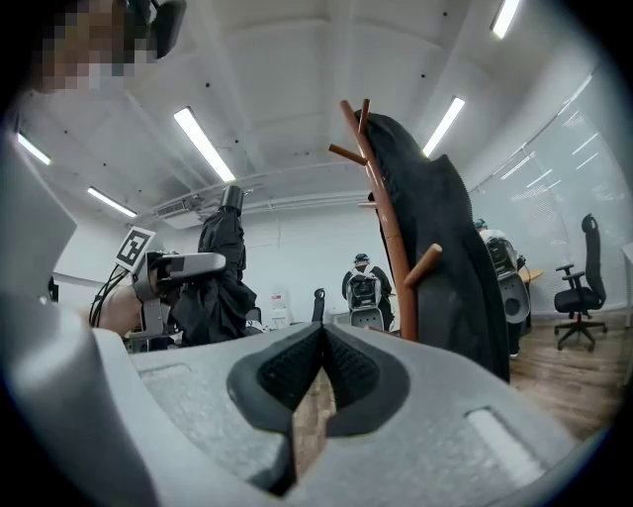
<question>What is the distance between the camera and the surface at 323,147? Round it. Tell me briefly.</question>
<answer>Estimated at 2.8 metres.</answer>
<question>From the camera, how far is the surface at 220,123? Round it. Tell me briefly.</question>
<answer>Its depth is about 1.8 metres.</answer>
<question>Determine whether the surface at 414,215 or the surface at 321,266 is closer to the camera. Tell me briefly.</question>
<answer>It looks like the surface at 414,215 is nearer.</answer>
<question>Give me the depth of the surface at 187,215. Round it. Tell me briefly.</question>
<answer>I'd estimate 2.7 metres.</answer>
<question>From the camera, how far is the surface at 263,299? Round it. Tell me briefly.</question>
<answer>The camera is 2.8 metres from the surface at 263,299.</answer>
<question>Find the depth of the surface at 269,121. Round it. Tell me briefly.</question>
<answer>Roughly 2.0 metres from the viewpoint.</answer>
